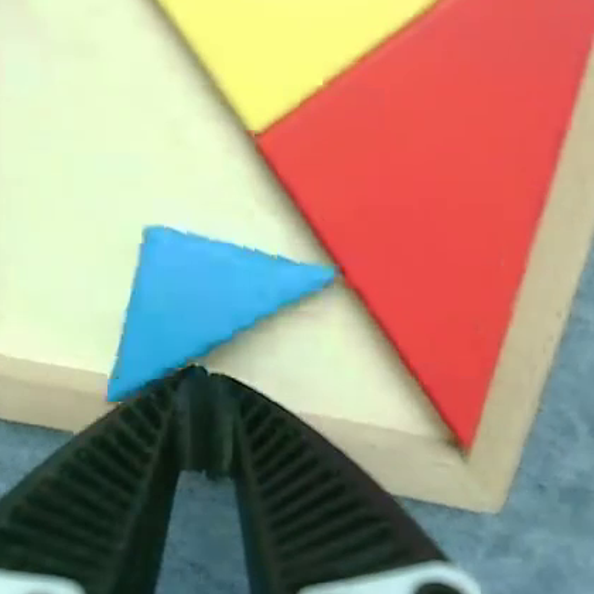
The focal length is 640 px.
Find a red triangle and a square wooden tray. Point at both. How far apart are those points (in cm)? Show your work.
Red triangle: at (416, 163), depth ≈ 10.7 cm
Square wooden tray: at (41, 82), depth ≈ 11.3 cm
Difference across the image ≈ 6.6 cm
Depth difference = 11.3 - 10.7 = 0.6 cm
Straight-line distance = sqrt(difference across the image^2 + depth difference^2) = sqrt(6.6^2 + 0.6^2) = 6.6 cm
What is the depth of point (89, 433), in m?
0.102
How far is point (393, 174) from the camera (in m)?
0.107
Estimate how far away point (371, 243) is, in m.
0.112
